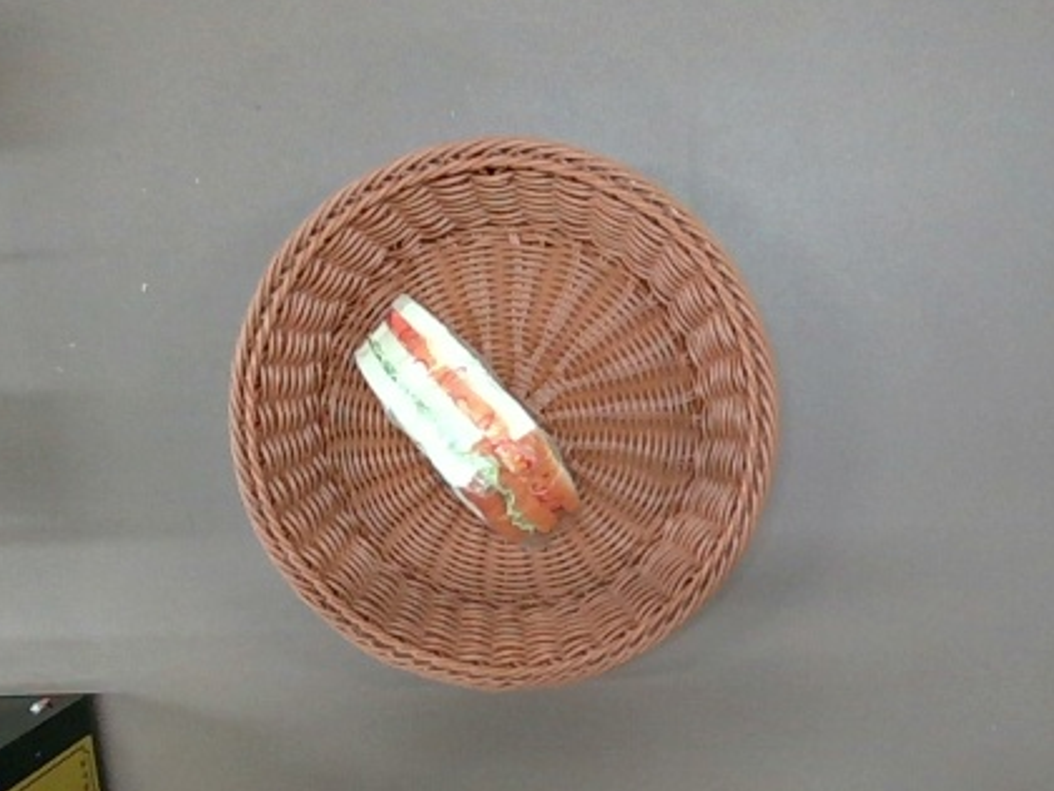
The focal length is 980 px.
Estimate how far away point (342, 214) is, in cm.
50.3
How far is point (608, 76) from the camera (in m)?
0.545
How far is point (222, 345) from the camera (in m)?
0.575
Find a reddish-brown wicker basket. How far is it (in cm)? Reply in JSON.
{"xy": [593, 295], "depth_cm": 55.1}
